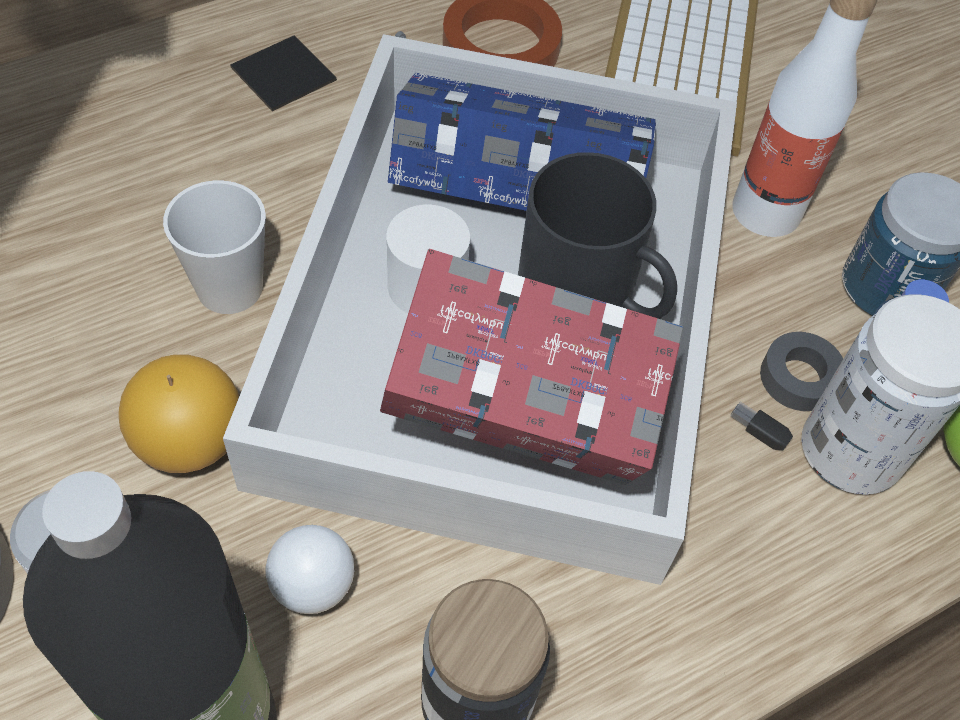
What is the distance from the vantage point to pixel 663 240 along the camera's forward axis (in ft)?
3.009

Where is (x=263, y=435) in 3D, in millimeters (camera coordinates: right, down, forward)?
(-140, 49, 714)

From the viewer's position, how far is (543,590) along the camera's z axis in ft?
2.449

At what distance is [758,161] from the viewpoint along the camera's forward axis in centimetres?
88.1

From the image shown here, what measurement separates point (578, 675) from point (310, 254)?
0.346m

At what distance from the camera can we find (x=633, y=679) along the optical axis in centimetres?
71.6

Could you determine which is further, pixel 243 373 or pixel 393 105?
pixel 393 105

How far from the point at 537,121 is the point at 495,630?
0.419m

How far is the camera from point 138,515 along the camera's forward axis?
455mm

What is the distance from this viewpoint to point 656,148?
0.953 m

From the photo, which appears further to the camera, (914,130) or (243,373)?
(914,130)

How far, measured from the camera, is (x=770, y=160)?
34.15 inches

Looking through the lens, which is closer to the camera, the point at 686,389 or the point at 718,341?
the point at 686,389

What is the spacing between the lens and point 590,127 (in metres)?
0.859

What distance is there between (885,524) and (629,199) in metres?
0.300

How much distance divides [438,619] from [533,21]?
2.113 feet

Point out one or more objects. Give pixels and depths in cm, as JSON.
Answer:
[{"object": "plug", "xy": [763, 427], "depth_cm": 81.1}]

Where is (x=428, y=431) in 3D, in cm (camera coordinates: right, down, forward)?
(-3.8, 5.2, 80.5)
